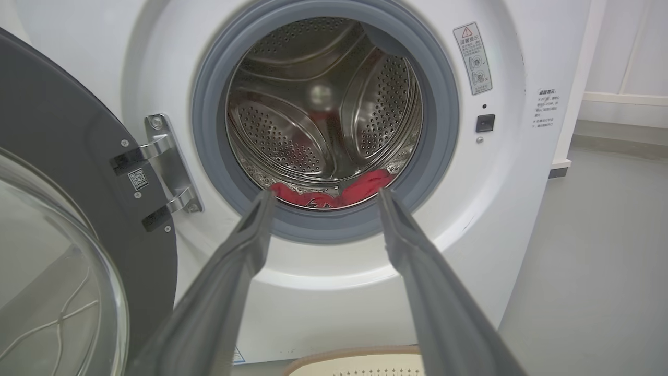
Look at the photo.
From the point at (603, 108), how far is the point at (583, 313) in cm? 138.9
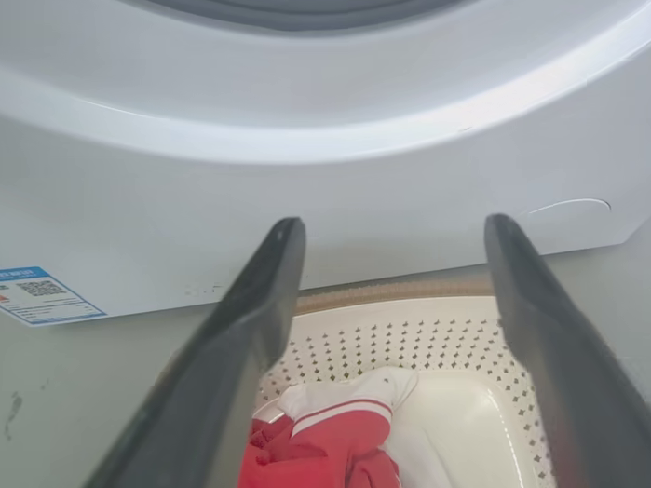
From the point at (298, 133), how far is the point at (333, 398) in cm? 24.7
